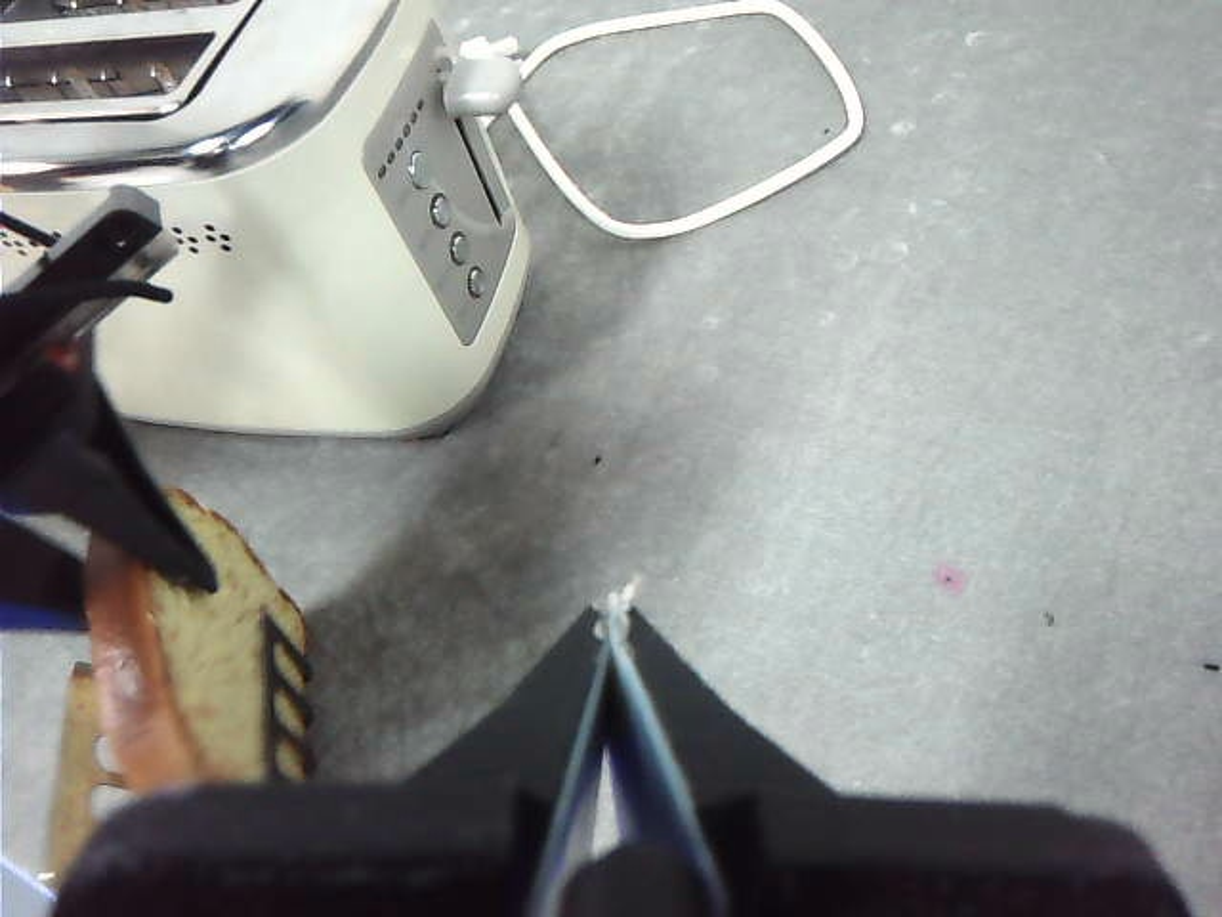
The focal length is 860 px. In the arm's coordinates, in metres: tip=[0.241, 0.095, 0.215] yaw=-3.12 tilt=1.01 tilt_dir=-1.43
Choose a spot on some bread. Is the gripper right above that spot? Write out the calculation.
Bread: at (193, 633)
Spot straight below the gripper: (734, 880)
Gap right in the image ≈ -0.160 m
Gap up in the image ≈ 0.058 m
Image right, in the arm's axes = (cos(yaw), sin(yaw)) = (cos(-3.12), sin(-3.12)) = (-1.000, -0.022)
Image up, in the arm's axes = (-sin(yaw), cos(yaw)) = (0.022, -1.000)
Move = gap right × image right + gap up × image up = -0.160 × (-1.000, -0.022) + 0.058 × (0.022, -1.000) = (0.161, -0.054) m
Goal = tip + move = (0.241, 0.095) + (0.161, -0.054) = (0.402, 0.041) m
Length of the move = √(0.161² + (-0.054)²) = 0.170 m
Lined up (within 0.02 m)? 0.170 ≥ 0.02, so no
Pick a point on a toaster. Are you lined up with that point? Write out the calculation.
Toaster: at (289, 287)
Spot straight below the gripper: (734, 880)
Gap right in the image ≈ -0.145 m
Gap up in the image ≈ 0.185 m
Image right, in the arm's axes = (cos(yaw), sin(yaw)) = (cos(-3.12), sin(-3.12)) = (-1.000, -0.022)
Image up, in the arm's axes = (-sin(yaw), cos(yaw)) = (0.022, -1.000)
Move = gap right × image right + gap up × image up = -0.145 × (-1.000, -0.022) + 0.185 × (0.022, -1.000) = (0.149, -0.182) m
Goal = tip + move = (0.241, 0.095) + (0.149, -0.182) = (0.390, -0.087) m
Length of the move = √(0.149² + (-0.182)²) = 0.235 m
Lined up (within 0.02 m)? 0.235 ≥ 0.02, so no
